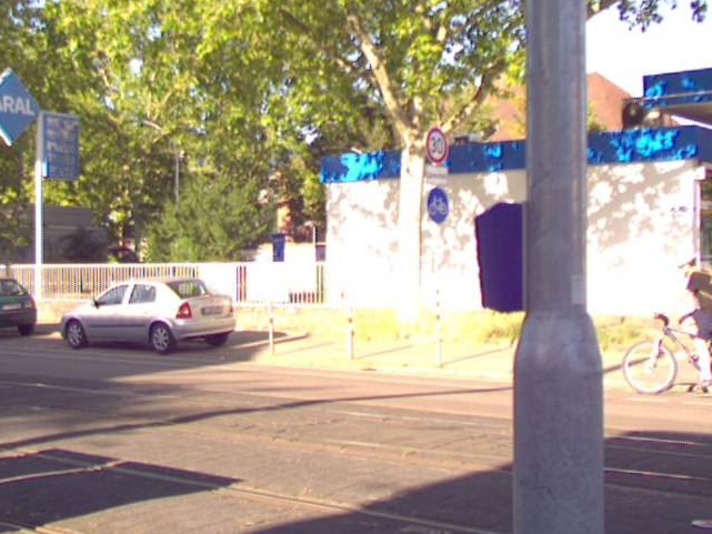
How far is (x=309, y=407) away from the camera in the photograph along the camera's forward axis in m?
11.2

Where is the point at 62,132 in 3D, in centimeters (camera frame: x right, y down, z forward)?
(-850, -377, 3137)

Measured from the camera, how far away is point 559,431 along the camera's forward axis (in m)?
9.50

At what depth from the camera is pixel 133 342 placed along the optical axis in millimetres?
21651

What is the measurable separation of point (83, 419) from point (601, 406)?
5547 millimetres

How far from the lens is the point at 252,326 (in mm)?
25204

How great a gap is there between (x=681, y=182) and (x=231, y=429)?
16.2 m

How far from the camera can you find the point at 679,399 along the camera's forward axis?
13.8 metres

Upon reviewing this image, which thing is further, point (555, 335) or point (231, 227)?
point (231, 227)

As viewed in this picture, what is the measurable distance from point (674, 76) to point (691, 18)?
7.75 ft

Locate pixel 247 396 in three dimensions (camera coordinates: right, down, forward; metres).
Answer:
(-1.20, 1.36, 11.96)

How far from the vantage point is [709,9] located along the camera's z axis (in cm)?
2133

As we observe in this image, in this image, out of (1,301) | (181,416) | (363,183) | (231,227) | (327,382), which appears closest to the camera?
(181,416)

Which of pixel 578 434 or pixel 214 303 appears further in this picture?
pixel 214 303

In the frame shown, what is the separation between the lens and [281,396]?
12212 millimetres

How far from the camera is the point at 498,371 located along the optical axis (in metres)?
17.2

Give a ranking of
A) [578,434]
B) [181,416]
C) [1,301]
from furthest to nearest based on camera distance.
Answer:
1. [1,301]
2. [181,416]
3. [578,434]

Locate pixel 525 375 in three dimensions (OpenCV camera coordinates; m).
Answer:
(2.47, 1.55, 16.65)

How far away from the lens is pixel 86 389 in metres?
12.7

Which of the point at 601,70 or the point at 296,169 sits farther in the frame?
the point at 296,169

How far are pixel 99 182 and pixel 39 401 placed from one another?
168 ft

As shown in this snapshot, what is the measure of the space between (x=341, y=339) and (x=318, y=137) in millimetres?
42016

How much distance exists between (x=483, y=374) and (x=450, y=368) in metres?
0.95
